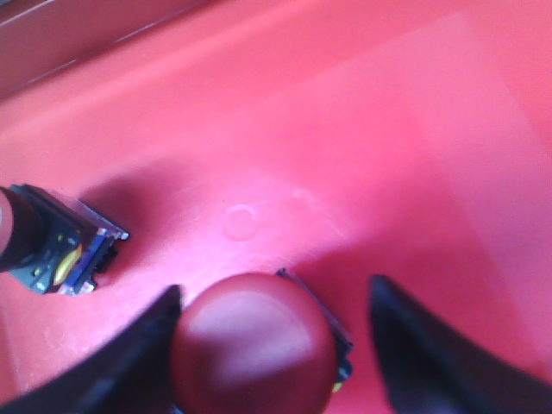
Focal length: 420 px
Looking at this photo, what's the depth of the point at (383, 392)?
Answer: Roughly 9.0 cm from the viewpoint.
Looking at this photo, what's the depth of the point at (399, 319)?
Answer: Roughly 9.1 cm from the viewpoint.
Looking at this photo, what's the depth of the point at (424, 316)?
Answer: Roughly 9.1 cm from the viewpoint.
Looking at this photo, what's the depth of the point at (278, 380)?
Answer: Roughly 8.6 cm from the viewpoint.
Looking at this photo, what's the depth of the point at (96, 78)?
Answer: Roughly 20.0 cm from the viewpoint.
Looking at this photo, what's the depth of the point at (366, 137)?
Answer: Roughly 17.5 cm from the viewpoint.
